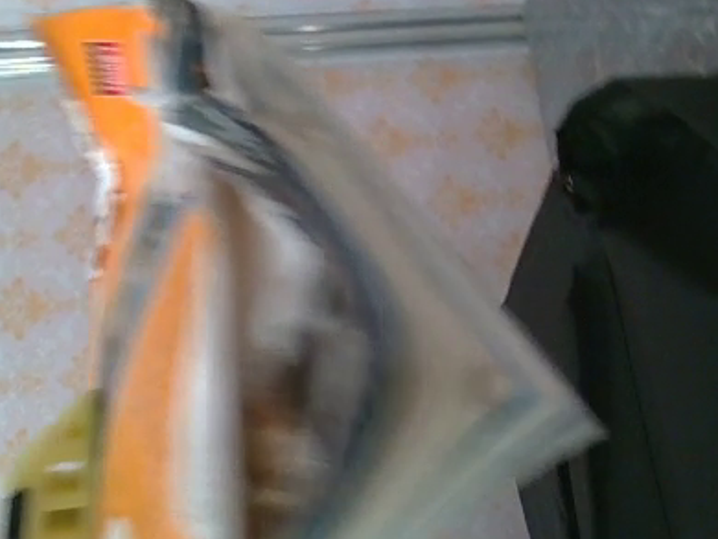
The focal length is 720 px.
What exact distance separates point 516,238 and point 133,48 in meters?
0.550

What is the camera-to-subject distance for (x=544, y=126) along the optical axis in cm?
71.8

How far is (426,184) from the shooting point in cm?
75.3

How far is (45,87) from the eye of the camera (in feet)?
2.515

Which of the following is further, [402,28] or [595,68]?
[402,28]

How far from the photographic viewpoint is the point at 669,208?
31.3cm

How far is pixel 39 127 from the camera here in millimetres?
755

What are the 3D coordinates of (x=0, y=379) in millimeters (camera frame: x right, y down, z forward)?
(-331, 104, 689)

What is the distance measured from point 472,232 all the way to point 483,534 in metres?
0.298

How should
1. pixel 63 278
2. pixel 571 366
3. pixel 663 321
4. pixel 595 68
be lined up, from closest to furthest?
pixel 663 321
pixel 571 366
pixel 595 68
pixel 63 278

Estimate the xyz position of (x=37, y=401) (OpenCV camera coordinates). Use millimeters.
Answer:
(-297, 124, 685)

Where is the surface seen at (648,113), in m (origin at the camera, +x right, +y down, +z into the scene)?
(0.127, -0.068, 0.308)

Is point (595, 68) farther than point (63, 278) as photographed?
No

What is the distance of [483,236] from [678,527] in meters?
0.470

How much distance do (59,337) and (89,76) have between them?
20.00 inches

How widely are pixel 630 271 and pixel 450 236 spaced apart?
0.404 metres

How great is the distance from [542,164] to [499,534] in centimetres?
37.9

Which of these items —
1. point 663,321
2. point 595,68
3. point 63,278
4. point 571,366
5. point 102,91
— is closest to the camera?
point 102,91

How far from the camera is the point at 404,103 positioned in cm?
77.5

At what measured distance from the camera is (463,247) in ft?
2.401

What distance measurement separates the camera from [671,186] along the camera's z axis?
31.4cm

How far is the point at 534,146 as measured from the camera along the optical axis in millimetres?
763

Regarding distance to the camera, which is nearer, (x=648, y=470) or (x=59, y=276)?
(x=648, y=470)
